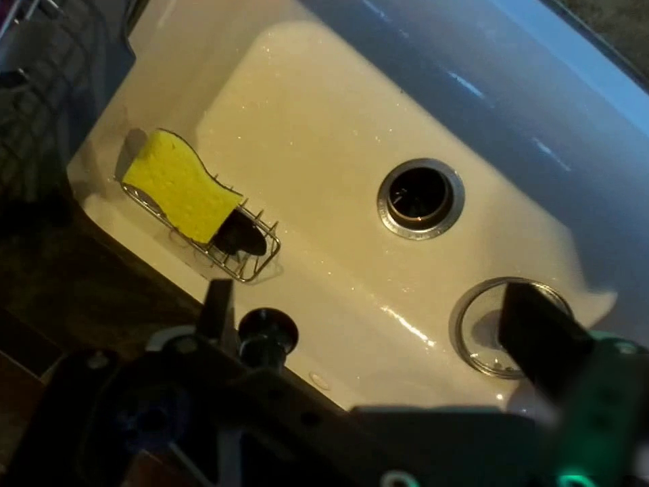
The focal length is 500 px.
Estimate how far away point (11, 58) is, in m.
0.318
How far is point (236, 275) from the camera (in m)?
0.608
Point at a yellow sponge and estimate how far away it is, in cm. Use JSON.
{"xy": [197, 203], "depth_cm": 53.4}
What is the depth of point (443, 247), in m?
0.687
